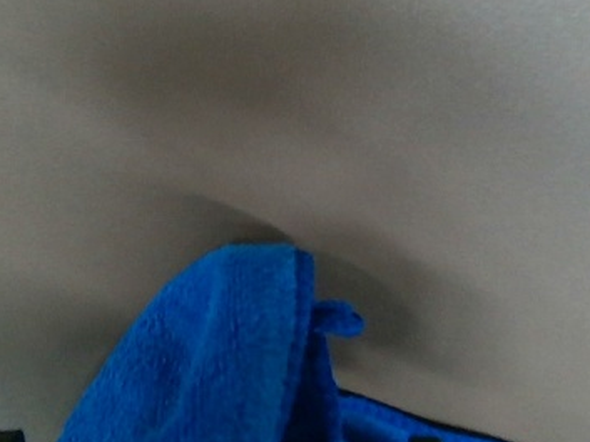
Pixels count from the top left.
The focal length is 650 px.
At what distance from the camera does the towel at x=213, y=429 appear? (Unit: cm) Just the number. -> 15.4
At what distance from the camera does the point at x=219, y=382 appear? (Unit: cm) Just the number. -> 15.6
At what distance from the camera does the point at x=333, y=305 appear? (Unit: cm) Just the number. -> 18.2
